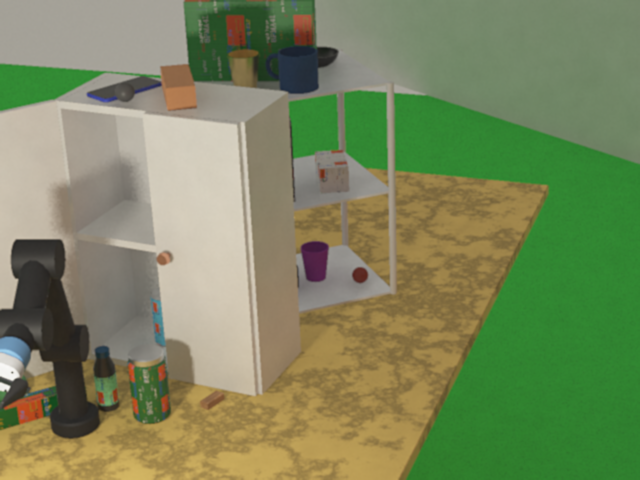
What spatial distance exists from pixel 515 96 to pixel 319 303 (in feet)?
12.549

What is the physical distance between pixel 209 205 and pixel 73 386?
446 mm

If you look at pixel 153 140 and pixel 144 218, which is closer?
pixel 153 140

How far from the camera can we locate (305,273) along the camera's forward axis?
3169mm

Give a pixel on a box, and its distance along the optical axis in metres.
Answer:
(332,171), 2.974 metres

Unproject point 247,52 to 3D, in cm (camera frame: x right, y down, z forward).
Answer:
(-16.1, -41.8, 288.8)

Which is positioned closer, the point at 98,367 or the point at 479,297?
the point at 98,367

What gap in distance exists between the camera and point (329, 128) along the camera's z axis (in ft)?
22.113

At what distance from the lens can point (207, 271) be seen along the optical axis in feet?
8.586

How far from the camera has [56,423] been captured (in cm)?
257.4

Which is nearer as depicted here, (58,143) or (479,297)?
(58,143)

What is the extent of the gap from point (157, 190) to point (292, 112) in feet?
14.598

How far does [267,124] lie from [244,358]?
1.603 feet

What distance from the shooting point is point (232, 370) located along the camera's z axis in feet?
8.839

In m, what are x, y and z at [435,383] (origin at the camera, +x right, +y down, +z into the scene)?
(0.242, 0.301, 2.720)

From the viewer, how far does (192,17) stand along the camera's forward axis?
288.4 centimetres

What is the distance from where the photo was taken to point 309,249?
10.438ft

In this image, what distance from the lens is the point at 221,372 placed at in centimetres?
270.9
